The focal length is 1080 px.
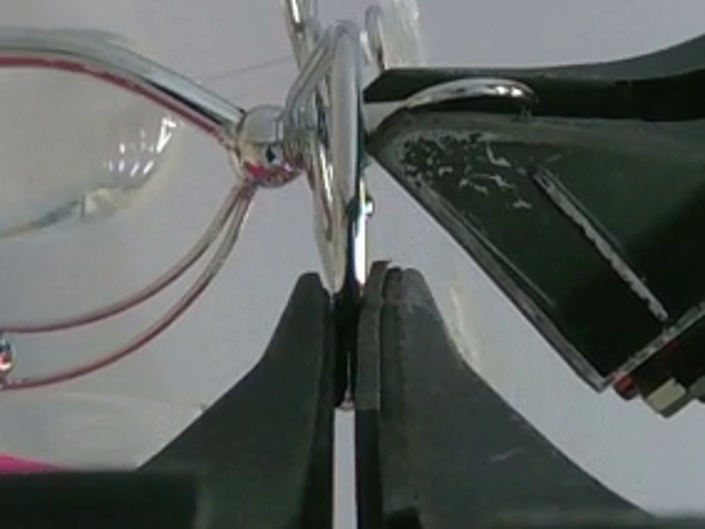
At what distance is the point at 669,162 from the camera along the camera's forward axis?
24.0 centimetres

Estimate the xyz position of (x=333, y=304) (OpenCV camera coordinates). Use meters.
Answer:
(-0.002, 0.005, 0.131)

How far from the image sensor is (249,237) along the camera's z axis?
0.742m

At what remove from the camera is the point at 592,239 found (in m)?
0.249

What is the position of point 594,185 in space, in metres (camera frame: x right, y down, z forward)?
(0.055, -0.018, 0.245)

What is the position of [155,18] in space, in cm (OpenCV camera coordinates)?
(-12.9, -16.1, 69.3)

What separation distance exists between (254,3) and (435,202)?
1.541 ft

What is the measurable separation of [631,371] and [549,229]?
40 millimetres

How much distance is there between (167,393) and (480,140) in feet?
1.903

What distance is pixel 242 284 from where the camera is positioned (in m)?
0.755

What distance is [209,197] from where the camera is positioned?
2.388ft

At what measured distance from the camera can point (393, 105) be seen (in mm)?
247

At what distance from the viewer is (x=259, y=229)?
74.1 cm

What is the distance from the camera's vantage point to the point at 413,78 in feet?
0.843

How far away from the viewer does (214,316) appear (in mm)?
763
